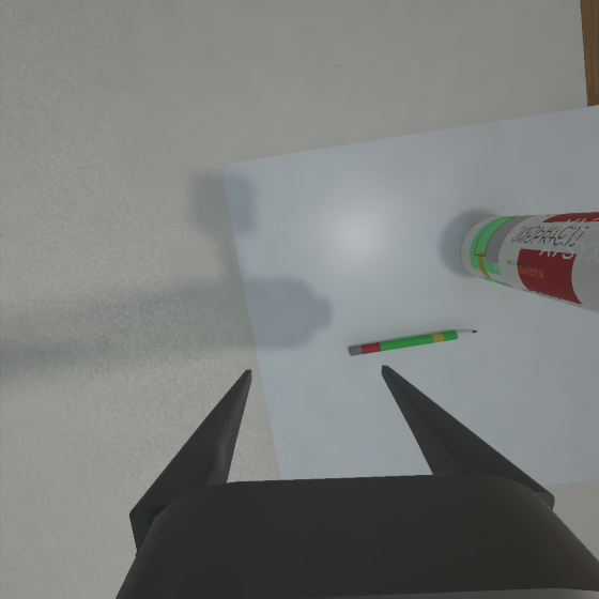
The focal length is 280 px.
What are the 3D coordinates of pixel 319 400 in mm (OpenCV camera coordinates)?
(20, 103, 289)

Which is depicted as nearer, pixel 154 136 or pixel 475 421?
pixel 154 136

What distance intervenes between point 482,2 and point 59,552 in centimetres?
69.6

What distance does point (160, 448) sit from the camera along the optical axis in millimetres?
309

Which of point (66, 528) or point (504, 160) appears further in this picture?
point (66, 528)

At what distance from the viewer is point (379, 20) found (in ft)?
0.691

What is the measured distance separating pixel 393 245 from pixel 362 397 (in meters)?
0.153

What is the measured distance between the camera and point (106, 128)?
230 mm

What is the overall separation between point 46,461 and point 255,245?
338mm

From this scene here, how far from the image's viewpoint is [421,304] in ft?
0.862

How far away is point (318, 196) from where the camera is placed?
24.0 centimetres

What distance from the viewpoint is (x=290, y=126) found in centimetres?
22.9

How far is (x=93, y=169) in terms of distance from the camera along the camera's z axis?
0.238 meters

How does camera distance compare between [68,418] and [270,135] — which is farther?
[68,418]

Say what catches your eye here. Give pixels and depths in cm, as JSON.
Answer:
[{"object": "pen", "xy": [409, 341], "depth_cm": 26.3}, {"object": "can", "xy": [538, 255], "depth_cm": 16.5}]

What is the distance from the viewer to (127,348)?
0.916 feet

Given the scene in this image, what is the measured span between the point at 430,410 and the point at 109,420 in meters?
0.327

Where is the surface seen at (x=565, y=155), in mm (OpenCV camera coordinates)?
(216, -117, 230)
